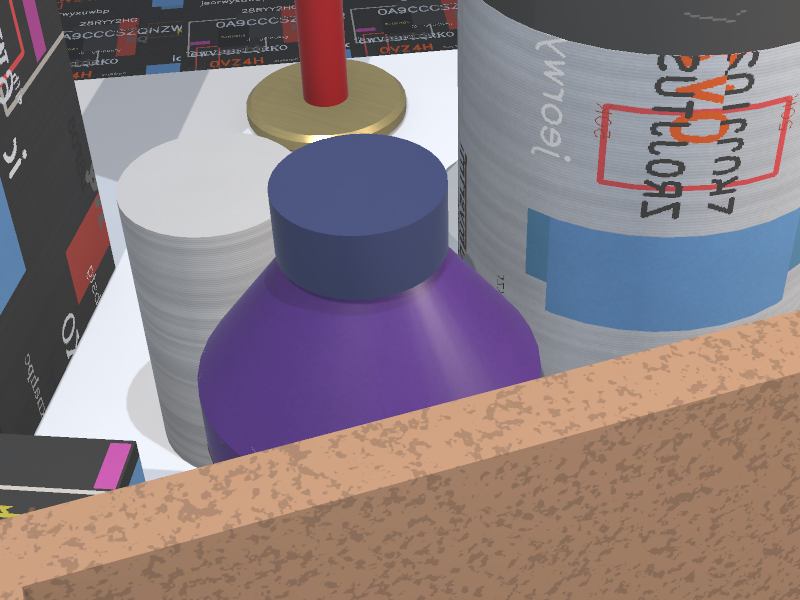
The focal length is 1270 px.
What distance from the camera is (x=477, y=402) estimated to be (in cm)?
18.7

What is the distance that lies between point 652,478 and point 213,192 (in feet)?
0.48

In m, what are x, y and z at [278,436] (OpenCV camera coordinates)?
(-0.021, 0.023, 0.215)

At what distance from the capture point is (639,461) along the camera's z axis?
0.19m

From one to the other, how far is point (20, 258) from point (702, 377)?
8.21 inches

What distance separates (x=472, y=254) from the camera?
26.1 centimetres

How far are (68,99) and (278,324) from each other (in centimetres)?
17.6

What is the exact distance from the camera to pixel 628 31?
20.4 cm

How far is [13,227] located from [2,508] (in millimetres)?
81

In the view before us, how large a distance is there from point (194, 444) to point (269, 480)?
0.538 ft

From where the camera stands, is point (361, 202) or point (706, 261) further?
point (706, 261)

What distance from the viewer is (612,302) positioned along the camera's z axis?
0.784 ft

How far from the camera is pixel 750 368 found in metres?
0.19

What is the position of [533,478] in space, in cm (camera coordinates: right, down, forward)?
(1.9, 2.6, 18.5)

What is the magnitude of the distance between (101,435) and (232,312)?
5.27 inches

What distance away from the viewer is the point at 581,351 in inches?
9.80

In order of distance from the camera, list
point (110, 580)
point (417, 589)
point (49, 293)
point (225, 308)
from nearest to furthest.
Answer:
point (110, 580)
point (417, 589)
point (225, 308)
point (49, 293)

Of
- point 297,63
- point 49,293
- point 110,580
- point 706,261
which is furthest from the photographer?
point 297,63

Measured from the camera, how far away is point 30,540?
0.17m

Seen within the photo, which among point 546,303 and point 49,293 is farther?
point 49,293

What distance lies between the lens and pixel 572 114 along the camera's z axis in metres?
0.22

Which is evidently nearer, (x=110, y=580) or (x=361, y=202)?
(x=110, y=580)

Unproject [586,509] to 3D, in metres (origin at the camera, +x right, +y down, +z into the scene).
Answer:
(0.028, 0.032, 0.194)
